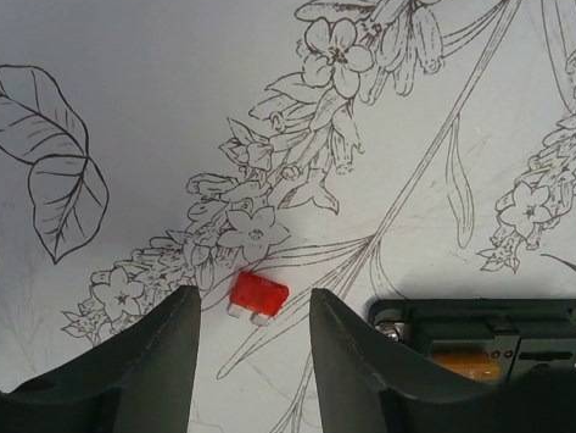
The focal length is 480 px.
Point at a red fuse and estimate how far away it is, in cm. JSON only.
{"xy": [256, 294], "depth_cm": 17.0}
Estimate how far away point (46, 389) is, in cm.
6.9
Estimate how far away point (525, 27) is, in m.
0.138
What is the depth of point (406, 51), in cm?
13.9
